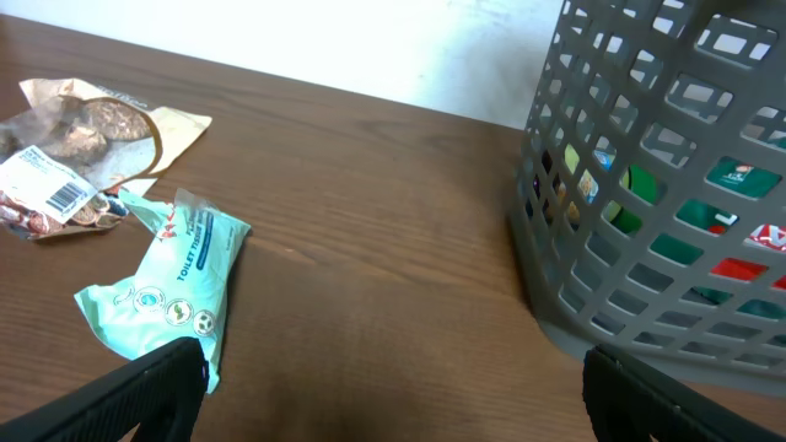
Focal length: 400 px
- State whether the packet @ (165, 305) appears left or right of the gripper.
(A) right
(B) left
- (B) left
- What is the remaining forward travel for the fingers to reach the packet @ (165, 305)?
(A) 95 millimetres
(B) 138 millimetres
- (A) 95 millimetres
